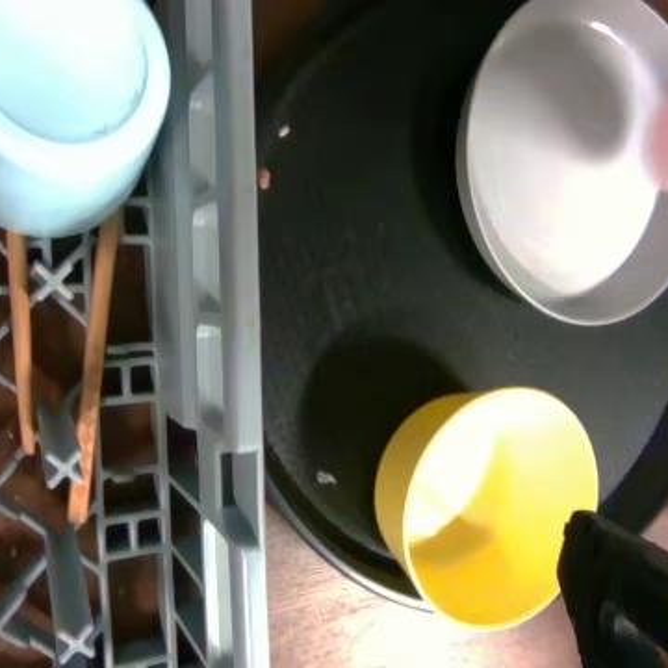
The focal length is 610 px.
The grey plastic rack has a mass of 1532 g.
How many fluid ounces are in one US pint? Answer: 16 fluid ounces
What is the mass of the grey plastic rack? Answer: 1532 g
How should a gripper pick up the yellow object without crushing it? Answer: Grip its rim or sides gently
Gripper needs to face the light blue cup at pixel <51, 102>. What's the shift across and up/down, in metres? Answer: 0.054 to the left and 0.058 up
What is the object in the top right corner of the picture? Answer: A white bowl
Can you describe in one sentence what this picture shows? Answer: A yellow cup and a white bowl sit on a round black surface, next to a grey plastic rack holding a light blue cup and two wooden sticks.
